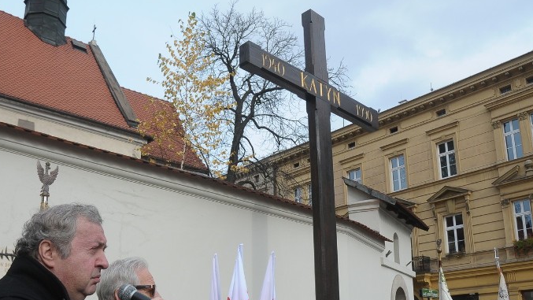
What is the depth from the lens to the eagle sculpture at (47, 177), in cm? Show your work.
Edge pixels: (47, 161), (47, 194)
Physical span parallel to the image plane ≈ 39.5 cm
Span in the image = 194 − 161 = 33 px
Focal length ≈ 550 px
Distance = focal length × physical span / span in the image = 550 × 39.5 / 33 = 658.3 cm
